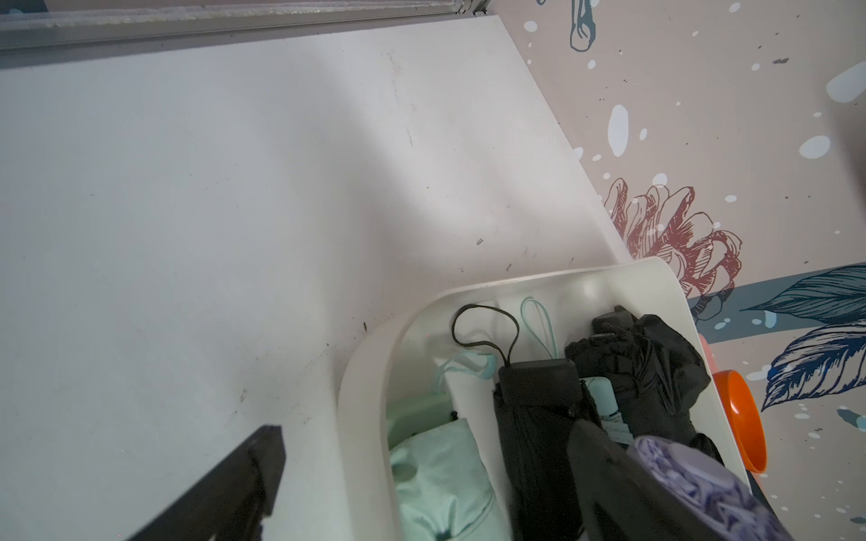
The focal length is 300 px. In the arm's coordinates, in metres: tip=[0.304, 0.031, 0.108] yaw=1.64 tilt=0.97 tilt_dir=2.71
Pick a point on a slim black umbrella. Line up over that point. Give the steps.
Slim black umbrella: at (539, 422)
Spot straight below the gripper: (326, 411)
Offset right in the picture ≈ 0.135 m
Offset up in the picture ≈ -0.010 m
Picture right, in the arm's axes = (cos(yaw), sin(yaw)) = (cos(1.64), sin(1.64)) = (-0.069, 0.998)
Picture up, in the arm's axes = (-sin(yaw), cos(yaw)) = (-0.998, -0.069)
Move = offset right × picture right + offset up × picture up = 0.135 × (-0.069, 0.998) + (-0.010) × (-0.998, -0.069) = (0.001, 0.135) m
Target = tip + move = (0.304, 0.031) + (0.001, 0.135) = (0.305, 0.166) m
Length of the move = √(0.001² + 0.135²) = 0.135 m
Lined up before moving (within 0.02 m)? 0.135 ≥ 0.02, so no
